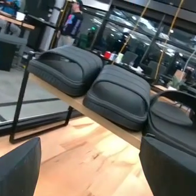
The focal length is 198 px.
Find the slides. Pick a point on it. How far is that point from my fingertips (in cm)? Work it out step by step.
Where the fingertips would meet: pixel (92, 146), depth ≈ 11.0 cm
Slides: pixel (121, 93), depth ≈ 27.3 cm
Ahead = object depth - fingertip depth = 27.3 - 11.0 = 16.3 cm
Right of the fingertips ≈ 5.6 cm
Down from the fingertips ≈ -4.3 cm
Distance = sqrt(ahead^2 + right^2 + down^2) = sqrt(16.3^2 + 5.6^2 + (-4.3)^2) = 17.8 cm
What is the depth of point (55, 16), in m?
4.342
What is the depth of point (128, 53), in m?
4.705
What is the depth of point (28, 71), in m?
0.308
